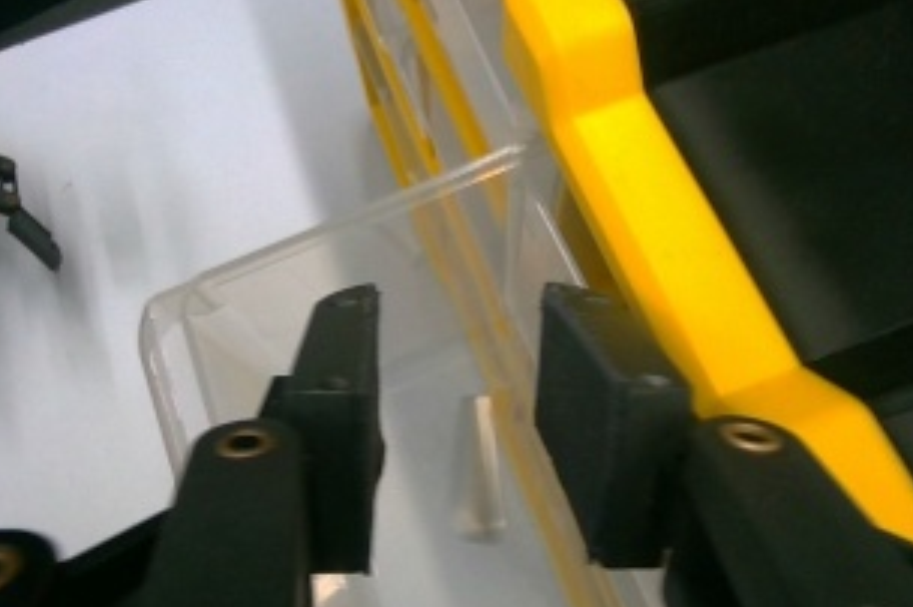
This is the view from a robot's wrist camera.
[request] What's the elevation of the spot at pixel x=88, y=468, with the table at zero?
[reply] 0.0 centimetres
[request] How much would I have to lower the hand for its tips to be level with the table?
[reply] 29.3 centimetres
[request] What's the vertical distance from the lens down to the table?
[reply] 40.2 centimetres
